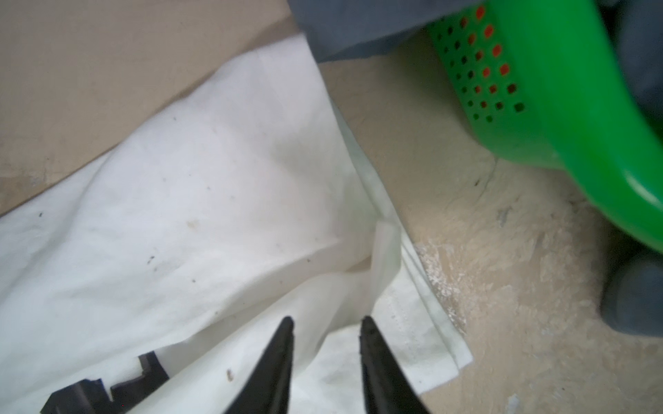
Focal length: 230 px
- Where would you grab the white cloth near <219, 227>, its left or right side, to pull it out toward the nearest side edge of the image?
= left
- A person stands in front of the camera, facing it. Which of their hands, right or left, is farther from the white cloth near <219, 227>?
= left
